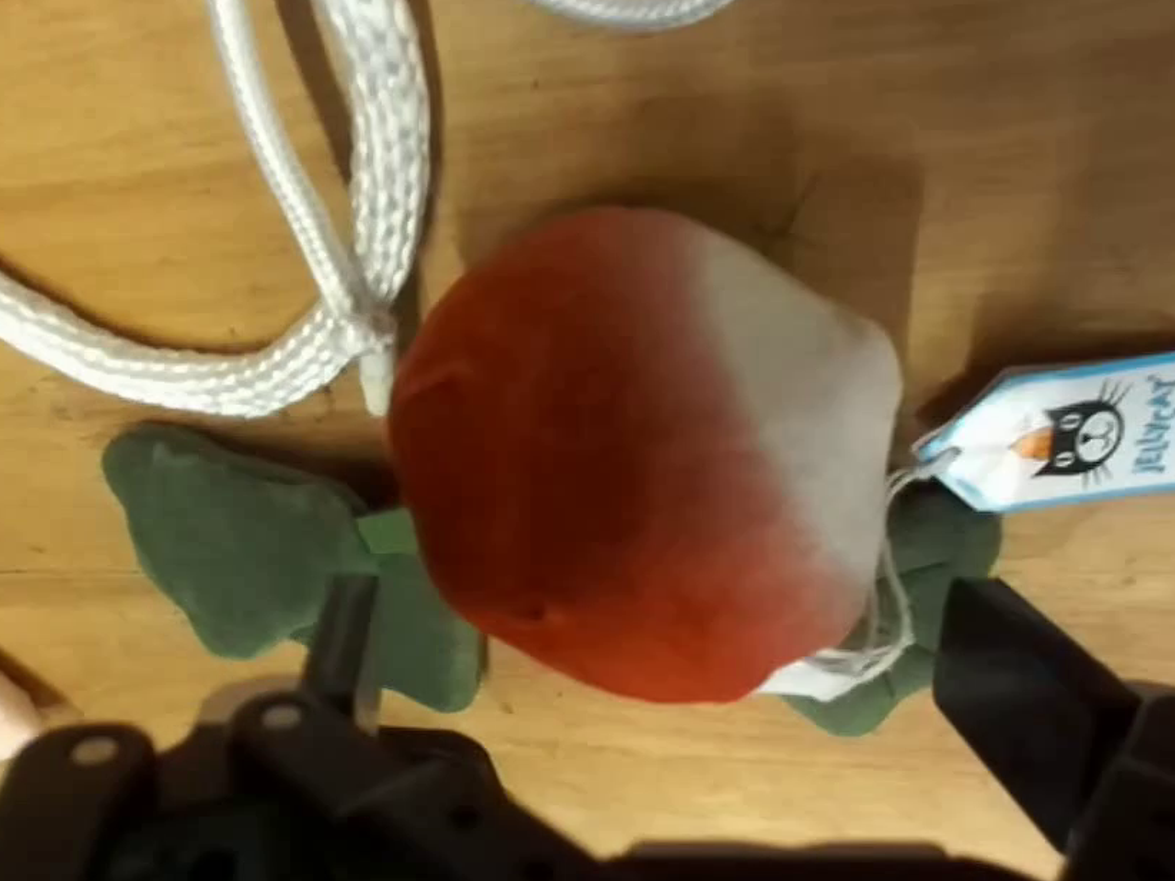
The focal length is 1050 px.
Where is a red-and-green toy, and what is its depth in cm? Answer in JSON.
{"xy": [648, 478], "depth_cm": 14.6}
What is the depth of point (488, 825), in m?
0.090
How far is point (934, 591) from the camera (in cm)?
21.9
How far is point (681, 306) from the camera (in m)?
0.148
